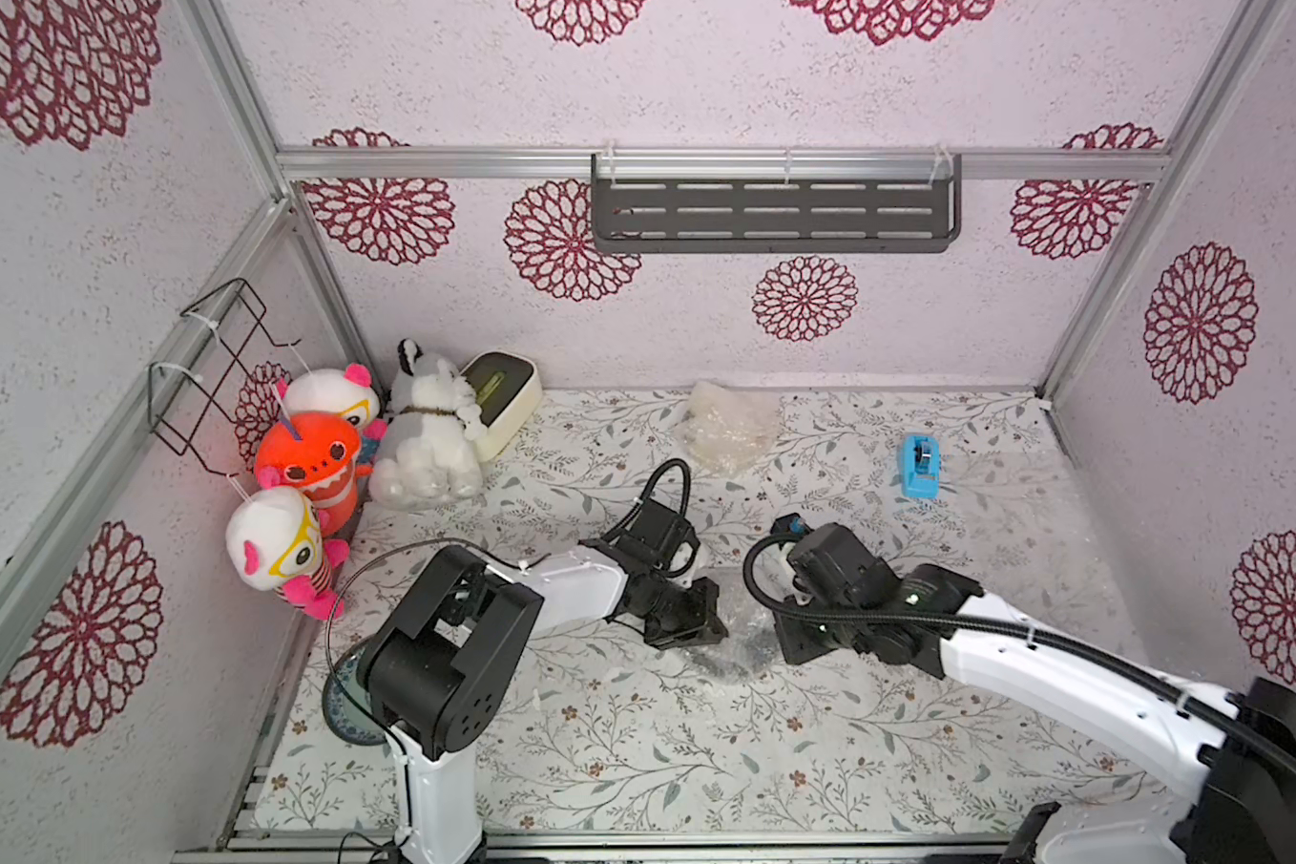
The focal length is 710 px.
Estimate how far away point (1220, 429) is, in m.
0.905
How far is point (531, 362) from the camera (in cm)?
119.1
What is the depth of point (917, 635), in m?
0.564
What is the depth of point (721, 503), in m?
1.096
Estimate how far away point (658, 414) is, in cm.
121.1
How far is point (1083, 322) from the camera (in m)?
1.150
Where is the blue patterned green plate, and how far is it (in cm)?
(352, 707), 50.8 cm
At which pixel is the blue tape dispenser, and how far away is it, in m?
(922, 456), 1.098 m
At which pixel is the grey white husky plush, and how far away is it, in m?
(434, 419), 1.025 m
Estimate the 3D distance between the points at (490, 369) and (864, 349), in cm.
64.1
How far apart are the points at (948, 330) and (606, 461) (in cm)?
61.7
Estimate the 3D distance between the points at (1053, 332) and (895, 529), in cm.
46.0
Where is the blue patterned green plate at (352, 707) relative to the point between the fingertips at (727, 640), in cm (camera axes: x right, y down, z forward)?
-29.4, -5.8, -42.1
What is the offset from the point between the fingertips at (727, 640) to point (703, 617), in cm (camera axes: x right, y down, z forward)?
-3.4, -5.0, -9.2
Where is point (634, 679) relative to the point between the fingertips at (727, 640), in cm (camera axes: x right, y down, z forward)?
-12.2, 4.8, -1.1
